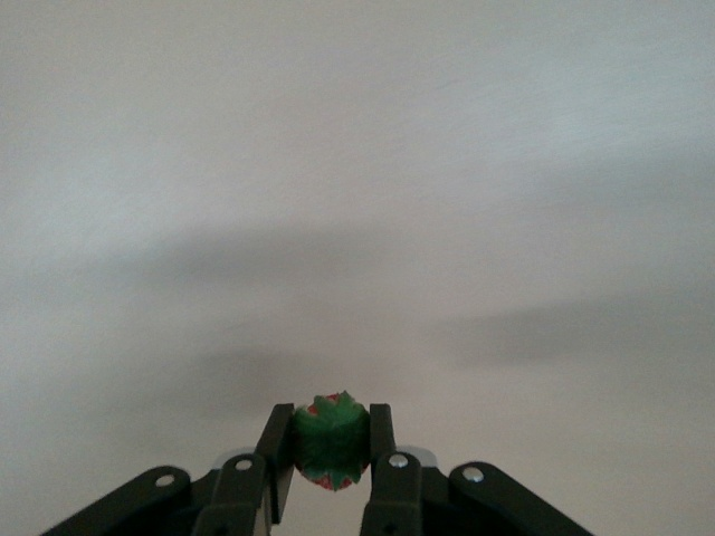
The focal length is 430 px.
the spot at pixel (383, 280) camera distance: 253 millimeters
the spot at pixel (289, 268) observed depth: 255 millimeters
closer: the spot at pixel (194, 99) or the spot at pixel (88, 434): The spot at pixel (194, 99)
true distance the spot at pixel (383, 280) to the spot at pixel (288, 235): 61 millimeters
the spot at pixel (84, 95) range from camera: 238 millimeters
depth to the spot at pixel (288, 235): 251 millimeters
